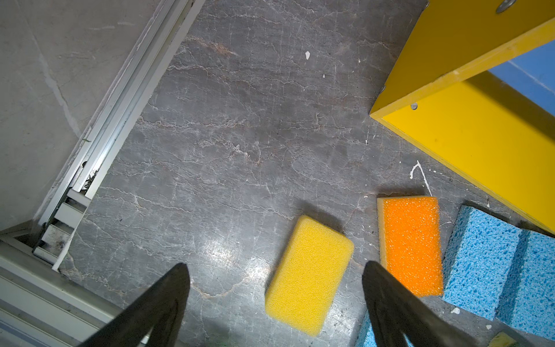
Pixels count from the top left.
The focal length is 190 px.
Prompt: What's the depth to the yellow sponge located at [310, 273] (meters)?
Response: 0.230

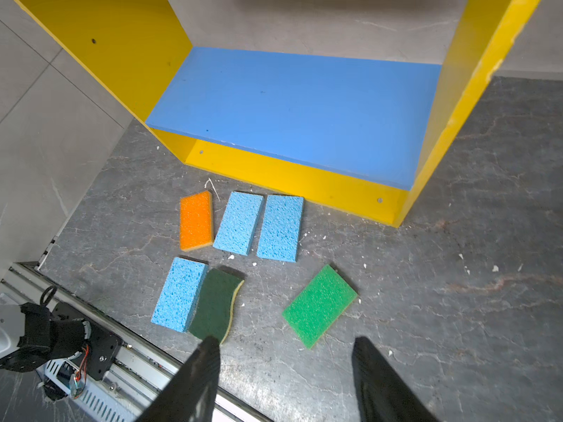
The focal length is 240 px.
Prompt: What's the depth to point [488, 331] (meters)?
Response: 0.338

